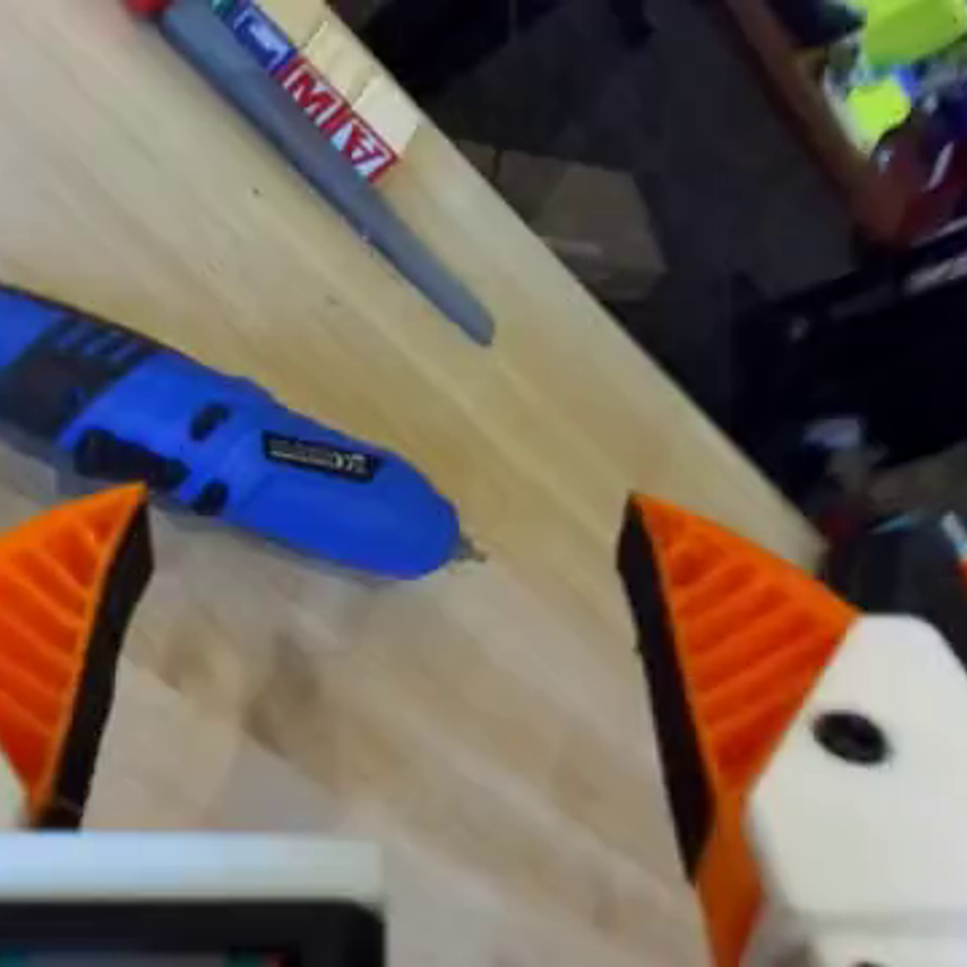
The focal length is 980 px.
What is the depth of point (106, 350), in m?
0.295
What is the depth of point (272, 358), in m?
0.385
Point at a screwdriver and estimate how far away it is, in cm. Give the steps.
Location: (165, 428)
Opposite edges: (164, 501), (212, 370)
Size in pixels = √((212 − 164)² + (501 − 370)²) = 140 px
Physical size ≈ 4.5 cm
Distance from the camera = focal length × physical size ÷ size in pixels = 980 × 4.5 ÷ 140 = 31.5 cm
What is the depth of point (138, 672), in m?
0.316
